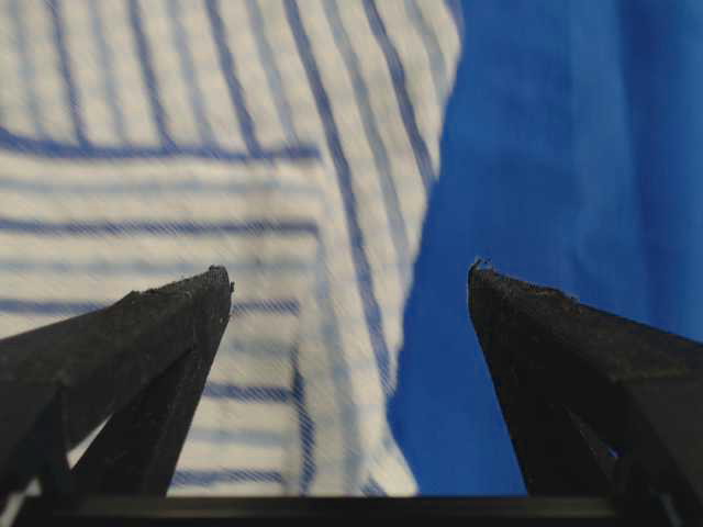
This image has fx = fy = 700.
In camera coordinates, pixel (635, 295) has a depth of 22.9 cm.
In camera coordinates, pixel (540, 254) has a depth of 23.1 cm.
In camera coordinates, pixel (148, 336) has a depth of 11.8 cm.
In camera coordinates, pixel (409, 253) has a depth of 22.9 cm.
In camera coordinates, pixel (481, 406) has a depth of 22.0 cm.
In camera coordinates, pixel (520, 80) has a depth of 24.6 cm.
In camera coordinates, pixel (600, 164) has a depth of 23.8 cm.
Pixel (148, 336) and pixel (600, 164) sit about 17.7 cm from each other.
